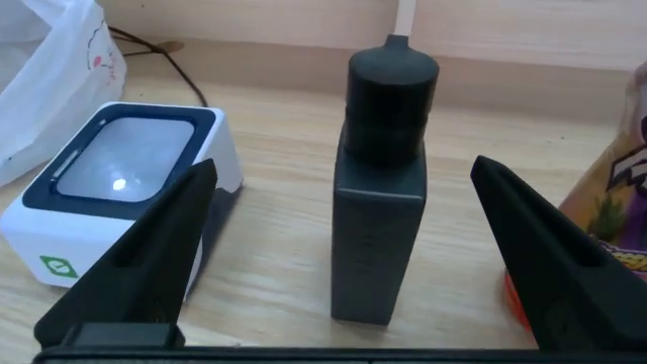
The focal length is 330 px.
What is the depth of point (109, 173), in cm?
19.9
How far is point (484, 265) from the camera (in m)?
0.221
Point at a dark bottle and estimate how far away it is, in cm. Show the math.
Location: (382, 202)
Endpoints: (335, 174), (425, 183)
Size in pixels = √((425 − 335)² + (183 − 174)²) = 90 px
Actual size ≈ 3.4 cm
Depth = focal length × actual size / size in pixels = 330 × 3.4 / 90 = 12.5 cm
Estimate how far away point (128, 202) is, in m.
0.182
